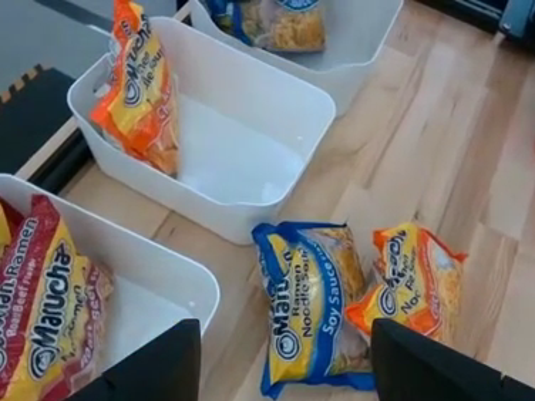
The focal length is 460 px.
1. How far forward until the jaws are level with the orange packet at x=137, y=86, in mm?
Something like 290mm.
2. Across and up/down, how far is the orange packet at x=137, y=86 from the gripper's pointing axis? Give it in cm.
It's 9.6cm left and 6.1cm up.
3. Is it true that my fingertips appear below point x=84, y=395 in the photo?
No.
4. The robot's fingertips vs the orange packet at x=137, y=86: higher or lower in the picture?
In the picture, the robot's fingertips appear lower than the orange packet at x=137, y=86.
